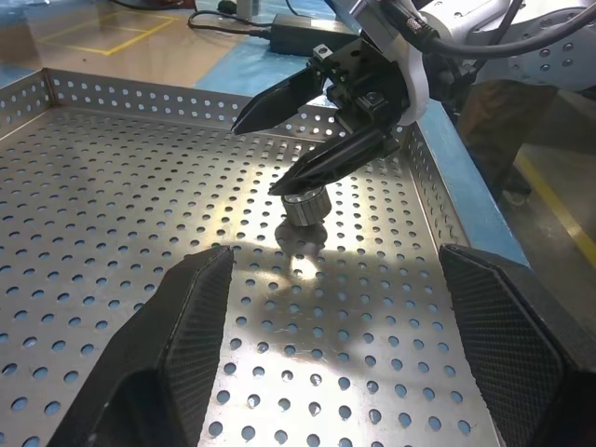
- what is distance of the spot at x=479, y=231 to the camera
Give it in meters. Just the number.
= 0.283
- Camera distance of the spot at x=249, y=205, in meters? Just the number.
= 0.293
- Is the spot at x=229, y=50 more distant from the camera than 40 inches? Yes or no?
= No
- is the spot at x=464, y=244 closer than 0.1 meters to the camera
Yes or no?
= No
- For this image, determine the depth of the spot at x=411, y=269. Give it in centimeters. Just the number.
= 25.0
